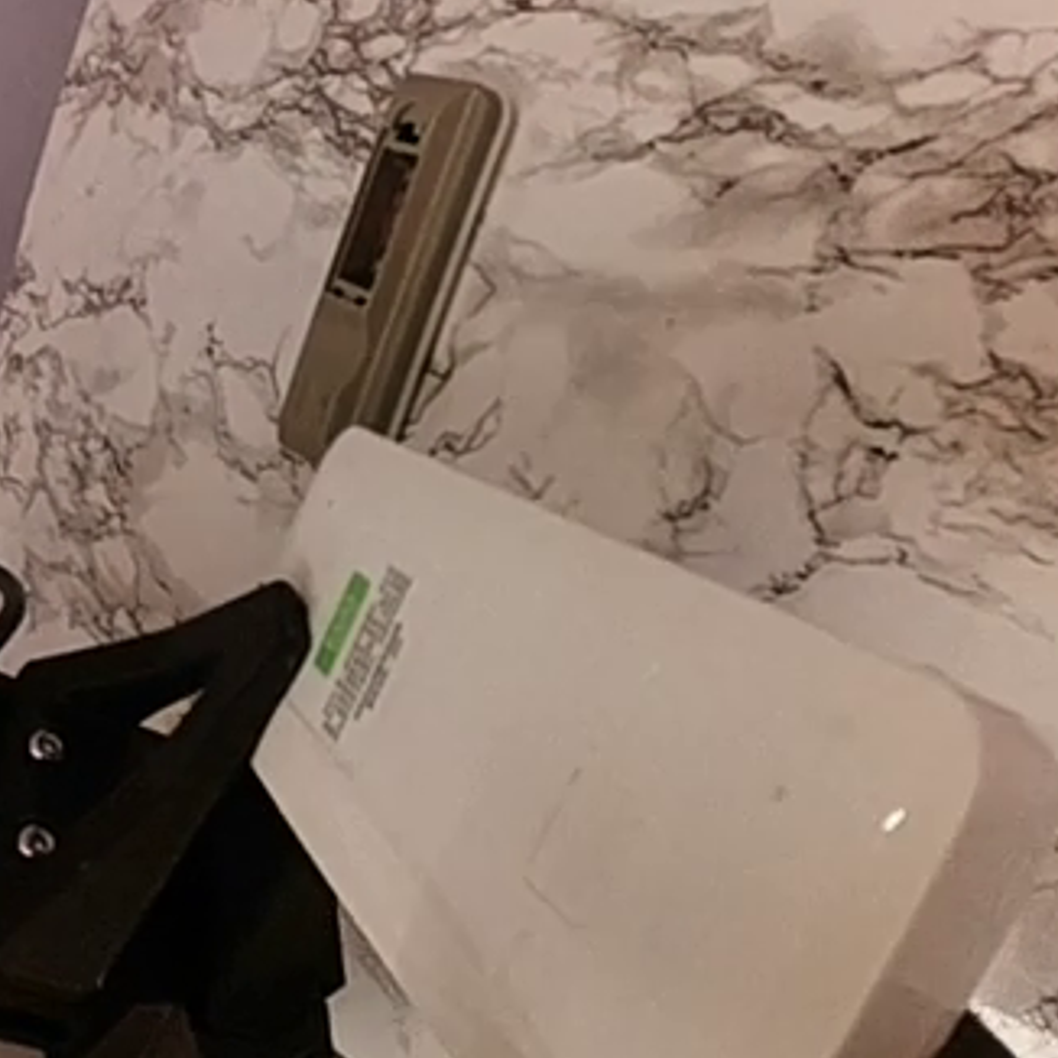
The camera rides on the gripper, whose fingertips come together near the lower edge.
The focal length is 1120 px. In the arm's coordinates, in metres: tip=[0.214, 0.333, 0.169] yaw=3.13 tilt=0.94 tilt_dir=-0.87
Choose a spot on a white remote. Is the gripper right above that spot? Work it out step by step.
White remote: pixel (442, 254)
Spot straight below the gripper: (535, 1052)
Gap right in the image ≈ -0.161 m
Gap up in the image ≈ 0.168 m
Image right, in the arm's axes = (cos(yaw), sin(yaw)) = (cos(3.13), sin(3.13)) = (-1.000, 0.012)
Image up, in the arm's axes = (-sin(yaw), cos(yaw)) = (-0.012, -1.000)
Move = gap right × image right + gap up × image up = -0.161 × (-1.000, 0.012) + 0.168 × (-0.012, -1.000) = (0.159, -0.170) m
Goal = tip + move = (0.214, 0.333) + (0.159, -0.170) = (0.373, 0.163) m
Length of the move = √(0.159² + (-0.170)²) = 0.233 m
Lined up (within 0.02 m)? 0.233 ≥ 0.02, so no
